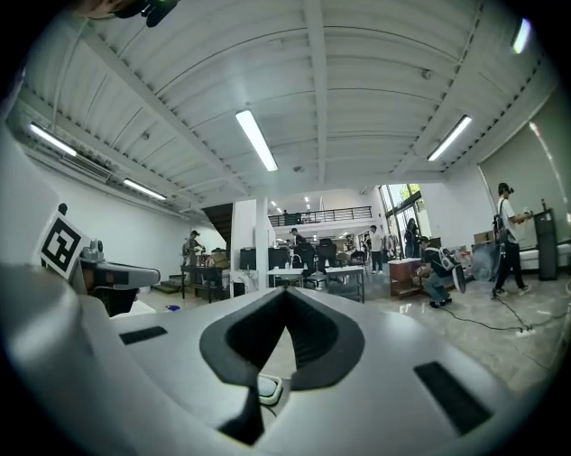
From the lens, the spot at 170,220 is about 432 centimetres away.
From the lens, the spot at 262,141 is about 169 centimetres away.
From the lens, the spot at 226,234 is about 500 centimetres away.
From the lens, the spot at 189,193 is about 360 centimetres away.
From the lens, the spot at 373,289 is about 289 centimetres away.
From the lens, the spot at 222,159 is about 245 centimetres away.
